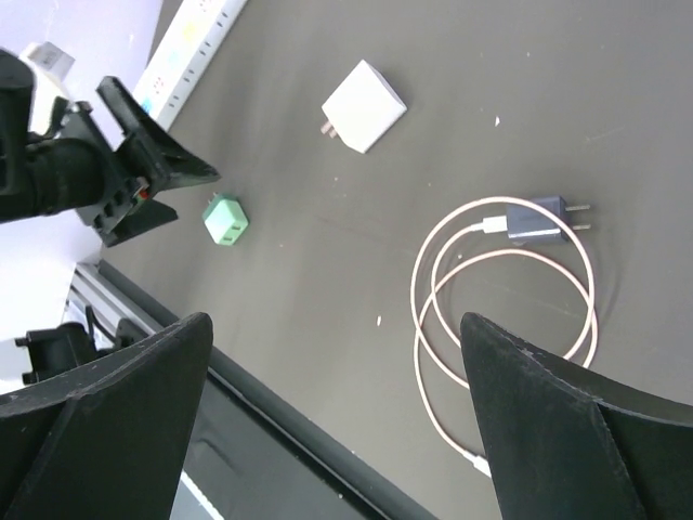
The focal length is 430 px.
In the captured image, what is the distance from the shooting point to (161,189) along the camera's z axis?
0.353 meters

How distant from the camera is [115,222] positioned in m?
0.362

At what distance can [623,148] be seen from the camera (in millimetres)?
271

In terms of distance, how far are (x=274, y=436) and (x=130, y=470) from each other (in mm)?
363

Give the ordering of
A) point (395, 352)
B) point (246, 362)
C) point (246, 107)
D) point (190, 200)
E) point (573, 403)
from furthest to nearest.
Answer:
point (190, 200) → point (246, 107) → point (246, 362) → point (395, 352) → point (573, 403)

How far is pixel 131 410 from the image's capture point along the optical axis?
9.1 cm

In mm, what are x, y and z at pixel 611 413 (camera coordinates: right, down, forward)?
(44, 25, 70)

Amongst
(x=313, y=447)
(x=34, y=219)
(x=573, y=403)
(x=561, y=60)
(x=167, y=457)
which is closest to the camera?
(x=573, y=403)

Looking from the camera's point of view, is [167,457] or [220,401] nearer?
[167,457]

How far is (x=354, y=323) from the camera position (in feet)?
1.259

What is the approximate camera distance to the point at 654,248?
257 millimetres

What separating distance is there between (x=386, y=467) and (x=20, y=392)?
323mm

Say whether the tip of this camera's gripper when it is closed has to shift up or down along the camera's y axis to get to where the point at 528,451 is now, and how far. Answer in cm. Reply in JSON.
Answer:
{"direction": "down", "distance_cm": 2.3}

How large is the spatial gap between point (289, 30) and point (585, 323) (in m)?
0.419

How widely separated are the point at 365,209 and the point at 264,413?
0.786 feet

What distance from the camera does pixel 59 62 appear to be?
356 millimetres

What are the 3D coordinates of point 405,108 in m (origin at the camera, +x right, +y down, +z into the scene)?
(0.051, -0.133, 0.365)

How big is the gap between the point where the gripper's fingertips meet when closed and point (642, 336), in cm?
21.5

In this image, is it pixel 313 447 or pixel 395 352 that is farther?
pixel 313 447

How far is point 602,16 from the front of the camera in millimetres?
285

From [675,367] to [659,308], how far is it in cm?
3.5

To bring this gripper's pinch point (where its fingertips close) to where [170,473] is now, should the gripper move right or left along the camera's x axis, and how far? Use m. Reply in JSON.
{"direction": "left", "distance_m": 0.044}

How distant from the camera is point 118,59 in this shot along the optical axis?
2.256ft

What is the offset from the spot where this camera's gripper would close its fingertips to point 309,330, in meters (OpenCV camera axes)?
(-0.033, 0.045, 0.266)

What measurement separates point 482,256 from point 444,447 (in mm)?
150

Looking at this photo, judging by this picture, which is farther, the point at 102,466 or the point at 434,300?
the point at 434,300

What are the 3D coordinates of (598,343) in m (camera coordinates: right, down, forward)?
(0.162, 0.051, 0.270)
